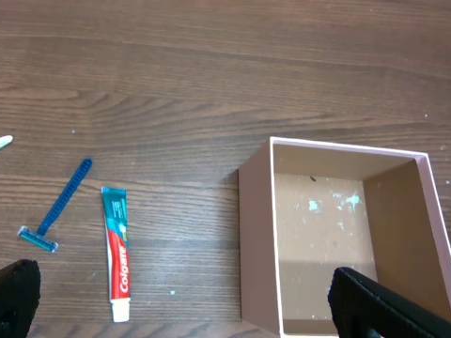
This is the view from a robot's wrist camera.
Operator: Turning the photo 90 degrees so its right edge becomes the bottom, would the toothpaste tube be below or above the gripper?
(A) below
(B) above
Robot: (B) above
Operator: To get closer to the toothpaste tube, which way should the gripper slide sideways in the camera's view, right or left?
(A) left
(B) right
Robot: (A) left
